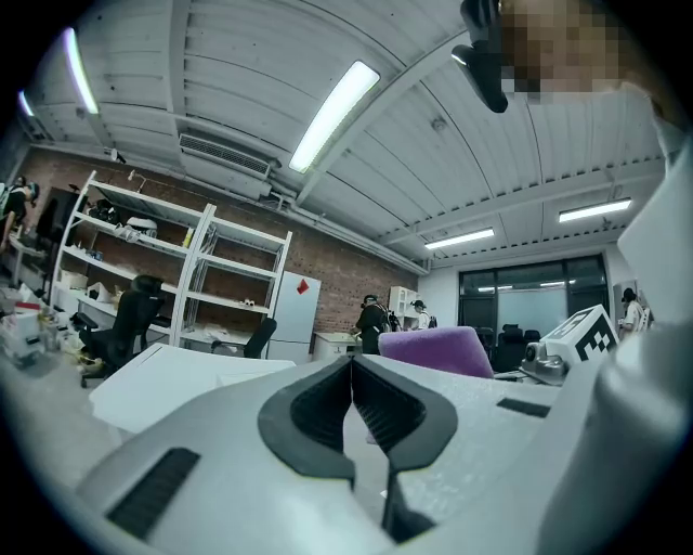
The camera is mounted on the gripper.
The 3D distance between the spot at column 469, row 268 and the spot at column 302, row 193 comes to 4.5m.
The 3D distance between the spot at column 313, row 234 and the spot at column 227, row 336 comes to 2.2m.
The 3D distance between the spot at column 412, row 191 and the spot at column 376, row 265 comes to 2.0m.
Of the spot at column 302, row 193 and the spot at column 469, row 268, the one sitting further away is the spot at column 469, row 268.
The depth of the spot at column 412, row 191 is 2.2m.
